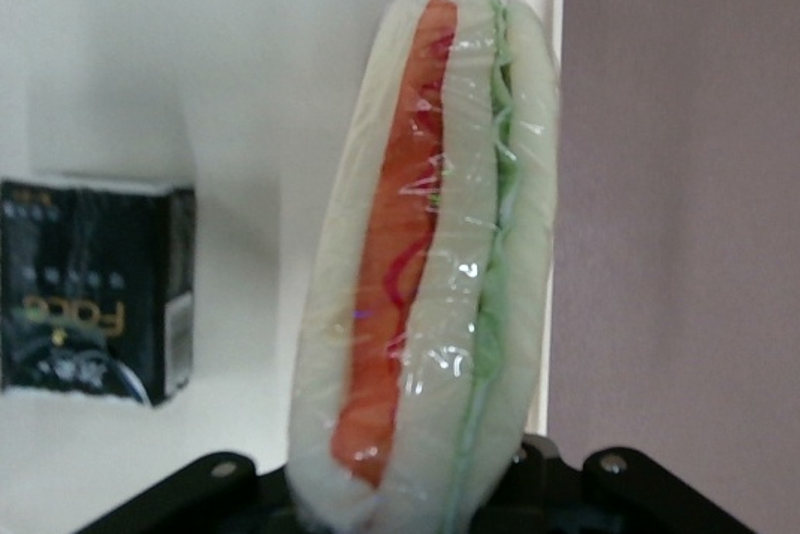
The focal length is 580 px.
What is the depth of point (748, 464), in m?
0.233
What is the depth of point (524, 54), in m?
0.125
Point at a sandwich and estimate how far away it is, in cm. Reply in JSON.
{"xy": [432, 253], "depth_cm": 10.4}
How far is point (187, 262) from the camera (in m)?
0.204
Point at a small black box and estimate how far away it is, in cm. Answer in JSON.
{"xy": [88, 287], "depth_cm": 18.1}
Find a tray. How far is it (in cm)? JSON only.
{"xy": [217, 27], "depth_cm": 20.1}
